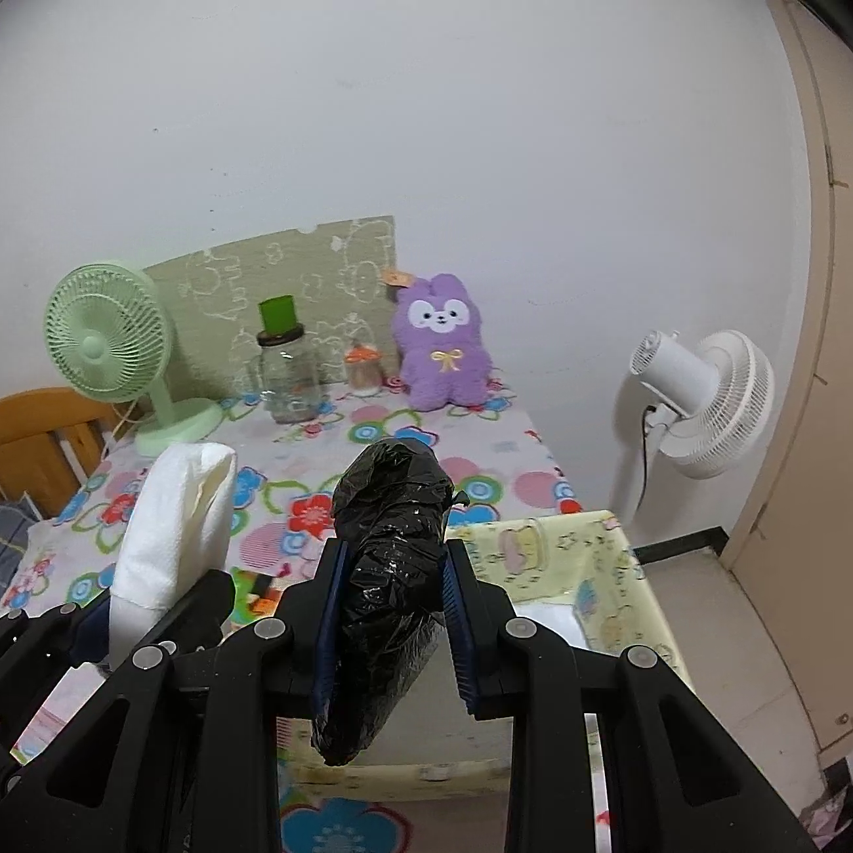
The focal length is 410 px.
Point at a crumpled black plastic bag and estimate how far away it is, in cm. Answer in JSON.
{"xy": [390, 565], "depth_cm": 10.2}
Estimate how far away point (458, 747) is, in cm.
20.9
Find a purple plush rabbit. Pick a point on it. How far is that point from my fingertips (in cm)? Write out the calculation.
Where the fingertips would meet: pixel (396, 561), depth ≈ 12.9 cm
Purple plush rabbit: pixel (446, 348), depth ≈ 57.5 cm
Forward = object depth − fingertip depth = 57.5 − 12.9 = 44.6 cm
Right of the fingertips ≈ 7.7 cm
Down from the fingertips ≈ -18.4 cm
Straight-line distance = √(forward² + right² + down²) = √(44.6² + 7.7² + (-18.4)²) = 48.9 cm
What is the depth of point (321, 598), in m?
0.09
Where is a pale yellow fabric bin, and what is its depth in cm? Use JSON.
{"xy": [607, 558], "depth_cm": 23.8}
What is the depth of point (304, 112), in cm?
46.9
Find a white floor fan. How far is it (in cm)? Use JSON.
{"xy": [705, 401], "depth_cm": 54.5}
